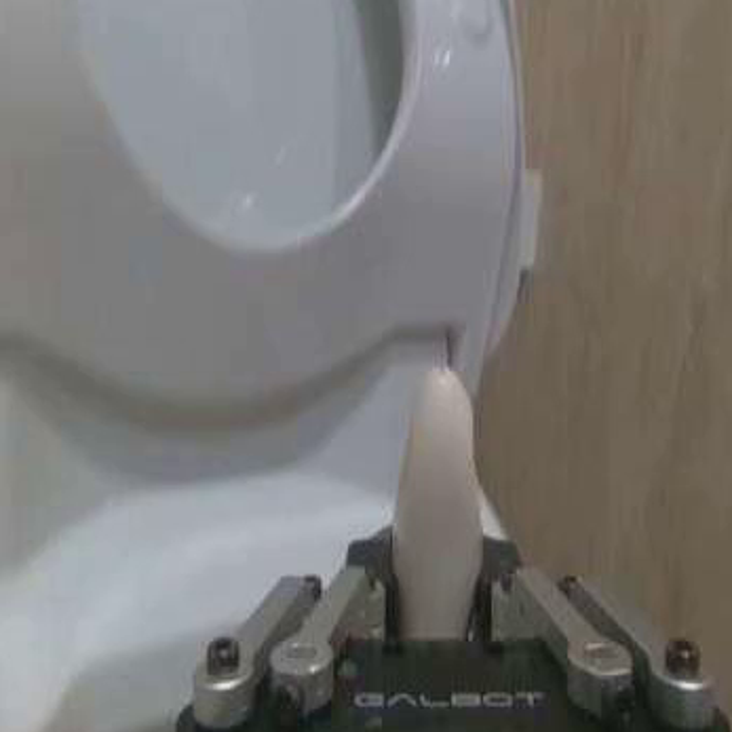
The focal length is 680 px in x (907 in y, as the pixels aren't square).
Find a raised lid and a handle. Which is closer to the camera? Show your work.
Raised lid: at (209, 22), depth ≈ 40.5 cm
Handle: at (435, 467), depth ≈ 17.1 cm
Comparison: 17.1 < 40.5
Closer: handle
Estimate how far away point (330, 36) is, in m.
0.451
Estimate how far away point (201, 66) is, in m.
0.399
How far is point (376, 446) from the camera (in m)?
0.403
